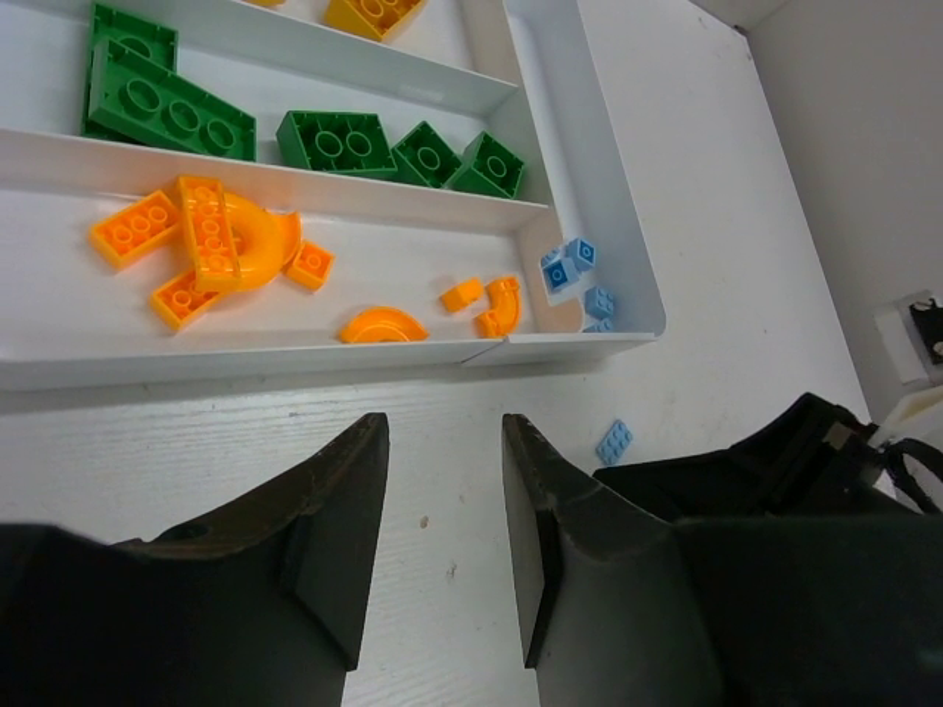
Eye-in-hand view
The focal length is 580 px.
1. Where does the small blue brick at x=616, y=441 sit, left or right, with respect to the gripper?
right
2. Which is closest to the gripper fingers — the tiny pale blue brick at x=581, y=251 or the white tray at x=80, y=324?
white tray
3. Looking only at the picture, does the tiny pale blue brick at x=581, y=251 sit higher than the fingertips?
yes
